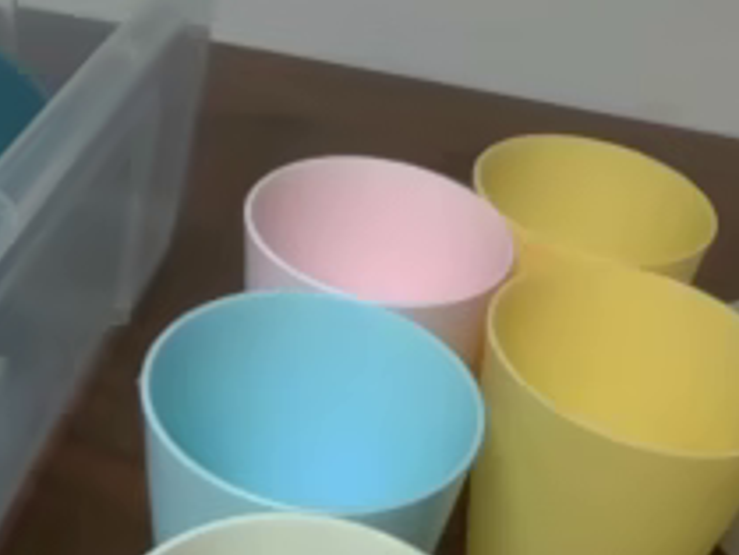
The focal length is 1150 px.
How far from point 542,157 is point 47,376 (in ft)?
0.574

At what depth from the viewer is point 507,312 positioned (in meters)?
0.311

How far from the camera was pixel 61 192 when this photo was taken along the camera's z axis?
23.3 centimetres

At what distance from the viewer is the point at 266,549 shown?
0.227 metres

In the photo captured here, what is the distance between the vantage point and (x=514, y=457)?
0.941 ft

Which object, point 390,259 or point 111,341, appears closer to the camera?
point 390,259

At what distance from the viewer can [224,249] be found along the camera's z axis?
1.490ft

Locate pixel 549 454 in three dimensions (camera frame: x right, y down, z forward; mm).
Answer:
(42, 41, 277)

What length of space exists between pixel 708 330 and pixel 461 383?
0.082 m

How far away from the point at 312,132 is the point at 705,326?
27.3 centimetres

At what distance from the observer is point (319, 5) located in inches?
23.65

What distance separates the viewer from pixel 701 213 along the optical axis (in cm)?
36.6

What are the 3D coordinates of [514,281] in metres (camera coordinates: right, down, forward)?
(0.037, 0.000, 0.307)

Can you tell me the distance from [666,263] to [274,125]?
0.855 ft

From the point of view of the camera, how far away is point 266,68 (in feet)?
1.980

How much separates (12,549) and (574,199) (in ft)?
0.693

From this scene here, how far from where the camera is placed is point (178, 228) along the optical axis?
18.15 inches

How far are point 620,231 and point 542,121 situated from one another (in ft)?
0.700

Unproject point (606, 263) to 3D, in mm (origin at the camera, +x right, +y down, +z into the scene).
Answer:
(64, -5, 321)
